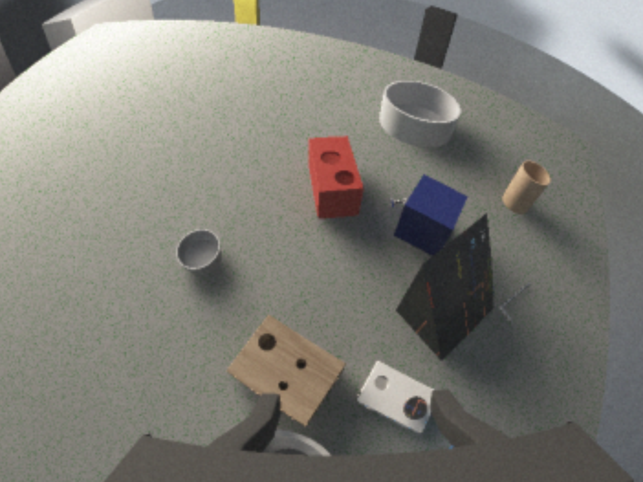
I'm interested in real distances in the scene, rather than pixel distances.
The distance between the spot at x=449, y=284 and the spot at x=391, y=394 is 10.1 centimetres.
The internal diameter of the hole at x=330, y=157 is 2.2 centimetres.
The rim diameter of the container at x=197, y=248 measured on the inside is 4.2 centimetres.
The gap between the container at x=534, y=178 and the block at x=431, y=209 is 9.5 centimetres.
